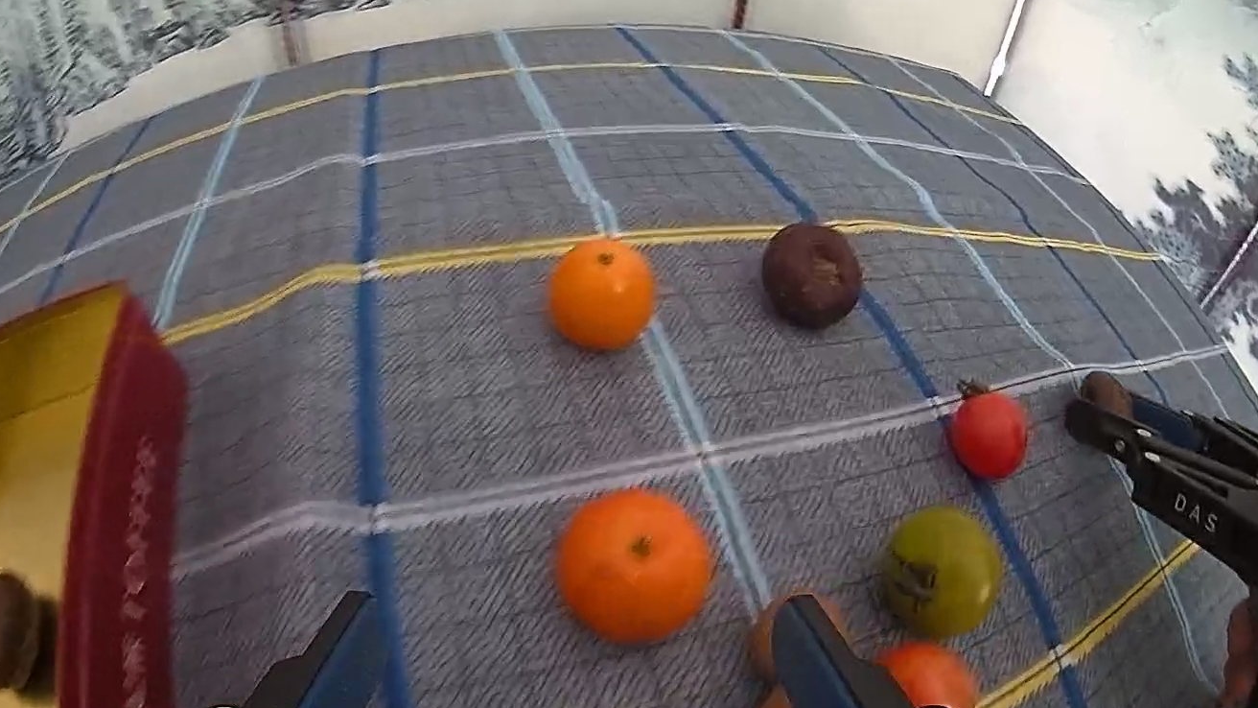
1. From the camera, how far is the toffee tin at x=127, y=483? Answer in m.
0.14 m
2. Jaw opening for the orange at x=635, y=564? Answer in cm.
4 cm
